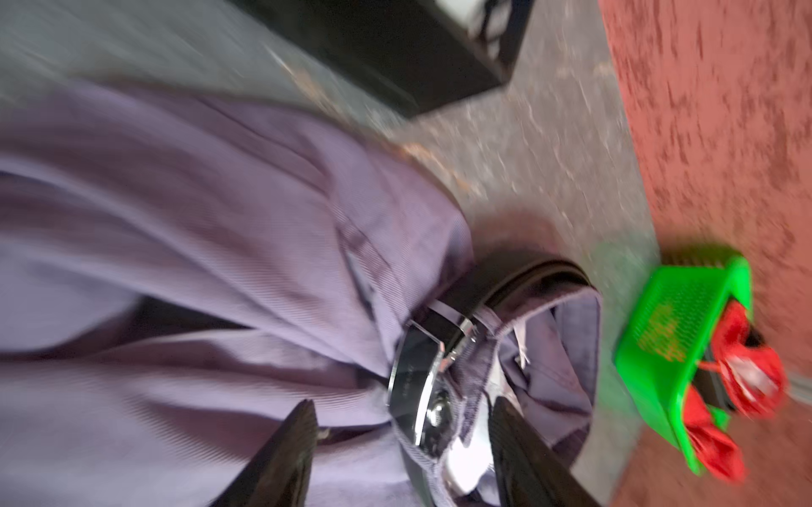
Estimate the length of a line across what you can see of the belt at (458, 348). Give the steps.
Actual span ≈ 16.4 cm
Edges: (394, 421), (543, 253)
Apparent span = sqrt((543 - 394)^2 + (421 - 253)^2) = 225 px
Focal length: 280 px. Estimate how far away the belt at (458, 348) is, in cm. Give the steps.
Depth = focal length * actual span / apparent span = 280 * 16.4 / 225 = 20.4 cm
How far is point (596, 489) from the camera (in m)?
0.558
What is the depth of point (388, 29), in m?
0.126
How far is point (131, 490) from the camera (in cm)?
12.0
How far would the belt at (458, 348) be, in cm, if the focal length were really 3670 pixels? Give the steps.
Depth = focal length * actual span / apparent span = 3670 * 16.4 / 225 = 267.5 cm
